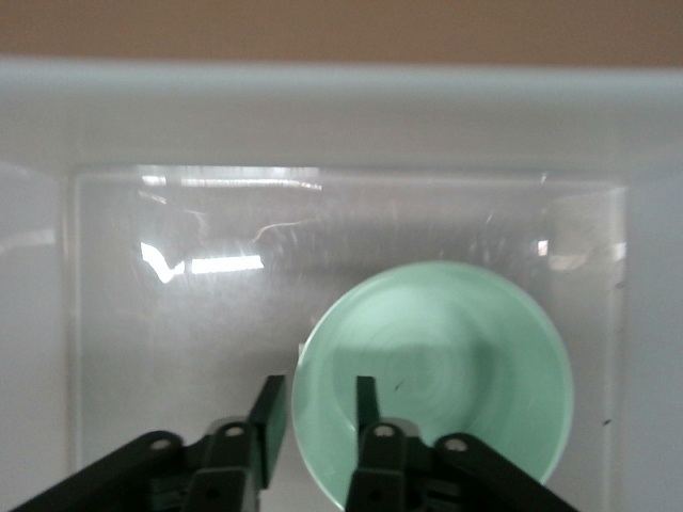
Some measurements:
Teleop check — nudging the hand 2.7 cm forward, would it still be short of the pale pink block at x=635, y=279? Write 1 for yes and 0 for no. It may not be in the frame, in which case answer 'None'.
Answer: None
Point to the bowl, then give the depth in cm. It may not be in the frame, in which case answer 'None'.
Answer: x=459, y=363, 22.7 cm
